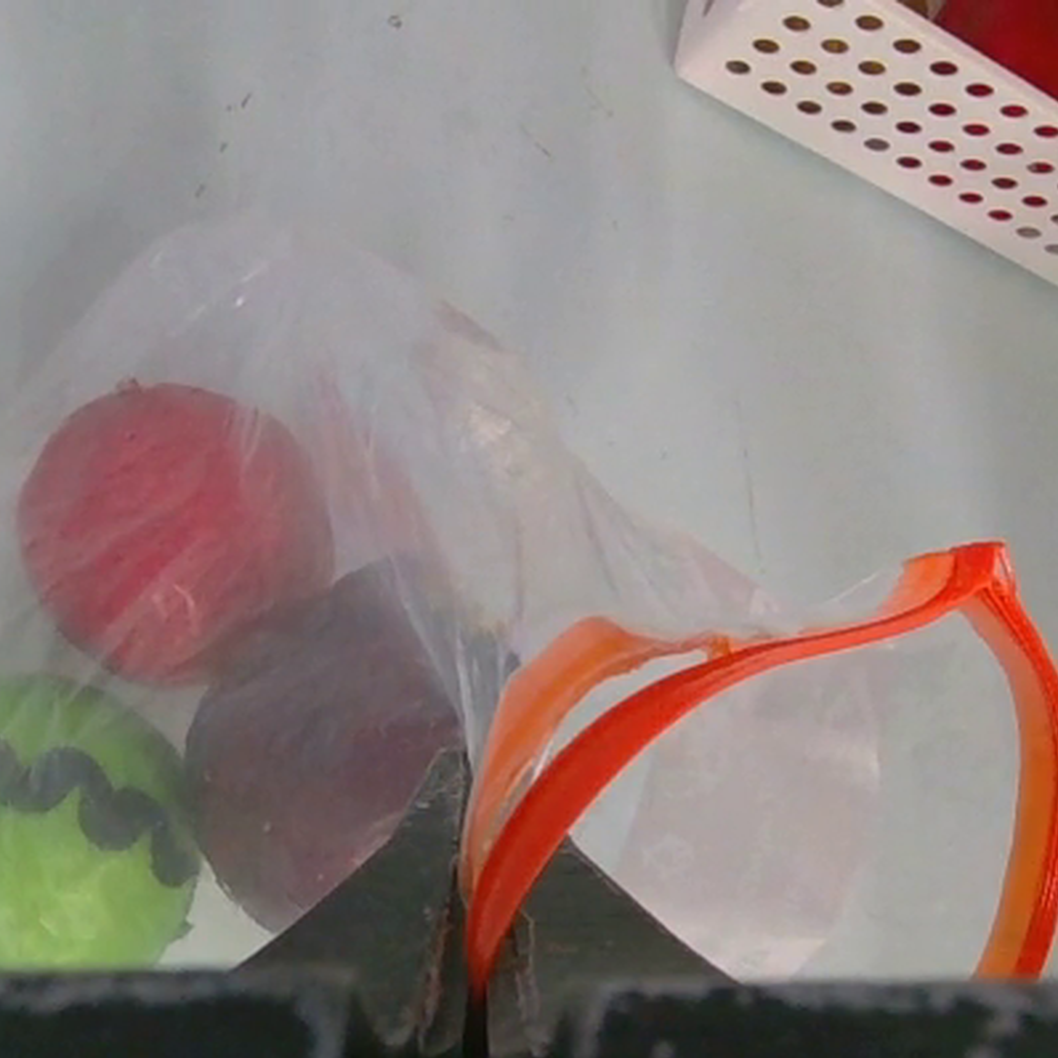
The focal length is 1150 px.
How wide do my fingers need to spread to hold the red ball at 171,506?
Roughly 82 mm.
Which has the lower depth value, the red ball at 171,506 or the green ball at 6,838?
The green ball.
